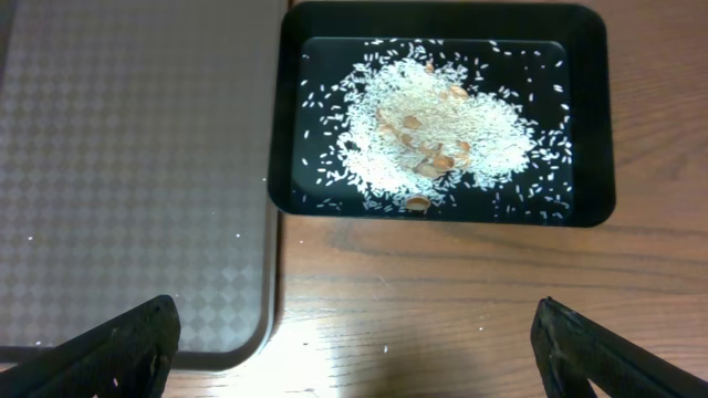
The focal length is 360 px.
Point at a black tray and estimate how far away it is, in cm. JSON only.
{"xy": [328, 28], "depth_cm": 33.2}
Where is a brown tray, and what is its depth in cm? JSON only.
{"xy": [138, 216], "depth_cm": 32.9}
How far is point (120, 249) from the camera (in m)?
0.326
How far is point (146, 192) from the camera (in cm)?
33.2
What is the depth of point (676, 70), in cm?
32.5
